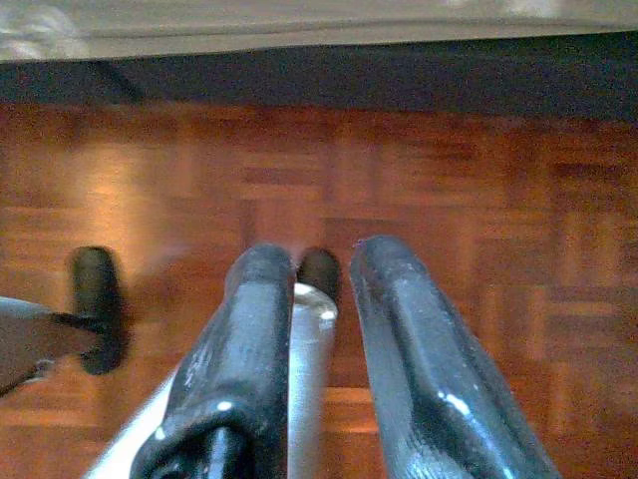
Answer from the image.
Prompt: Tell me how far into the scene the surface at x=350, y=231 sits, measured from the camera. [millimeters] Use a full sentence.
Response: In camera coordinates, the surface at x=350, y=231 has a depth of 682 mm.

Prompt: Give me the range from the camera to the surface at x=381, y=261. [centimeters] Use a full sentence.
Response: The surface at x=381, y=261 is at a depth of 8.4 cm.

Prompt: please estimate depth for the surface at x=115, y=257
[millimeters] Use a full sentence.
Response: From where the picture was taken, the surface at x=115, y=257 is about 672 mm away.

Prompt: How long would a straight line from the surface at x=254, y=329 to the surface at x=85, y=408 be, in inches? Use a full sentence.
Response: The vector from the surface at x=254, y=329 to the surface at x=85, y=408 has a length of 30.8 in.

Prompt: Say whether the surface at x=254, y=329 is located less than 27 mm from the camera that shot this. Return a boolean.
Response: false

